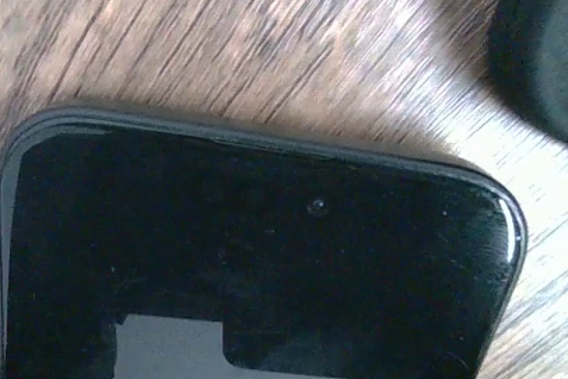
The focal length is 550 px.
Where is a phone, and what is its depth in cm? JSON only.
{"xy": [248, 315], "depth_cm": 8.0}
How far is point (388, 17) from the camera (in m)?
0.07
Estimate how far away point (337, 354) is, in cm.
8.2
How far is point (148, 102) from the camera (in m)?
0.08
